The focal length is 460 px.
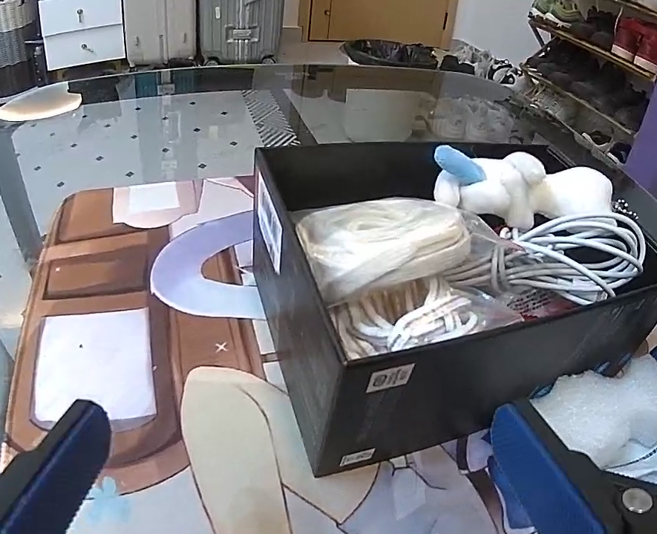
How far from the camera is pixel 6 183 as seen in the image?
0.290 metres

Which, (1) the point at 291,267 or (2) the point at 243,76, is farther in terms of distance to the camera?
(2) the point at 243,76

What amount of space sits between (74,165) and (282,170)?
217mm

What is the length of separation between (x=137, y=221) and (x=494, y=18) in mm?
2463

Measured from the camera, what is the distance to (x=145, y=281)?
8.96 inches

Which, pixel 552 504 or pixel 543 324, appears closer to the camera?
pixel 552 504

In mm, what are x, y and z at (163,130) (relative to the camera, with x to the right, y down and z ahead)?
(-145, -122, 373)

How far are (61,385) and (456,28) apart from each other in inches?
110.78

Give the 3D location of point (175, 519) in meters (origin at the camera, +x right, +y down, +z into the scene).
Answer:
(-0.054, 0.091, 0.140)

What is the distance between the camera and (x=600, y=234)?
0.604ft

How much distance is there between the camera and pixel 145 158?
0.330m

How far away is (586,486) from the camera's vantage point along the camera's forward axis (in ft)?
0.227

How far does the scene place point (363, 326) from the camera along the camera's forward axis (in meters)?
0.162

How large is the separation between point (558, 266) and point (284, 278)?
122mm

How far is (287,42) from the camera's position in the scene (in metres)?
2.206

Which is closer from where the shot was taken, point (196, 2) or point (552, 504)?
point (552, 504)

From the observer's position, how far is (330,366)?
0.400 ft

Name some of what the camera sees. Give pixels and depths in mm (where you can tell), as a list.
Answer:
- glass table (128, 134)
- printed cartoon mat (98, 342): 194 mm
- white plush toy (521, 182): 198 mm
- coiled grey cable (573, 252)
- black box (454, 394): 143 mm
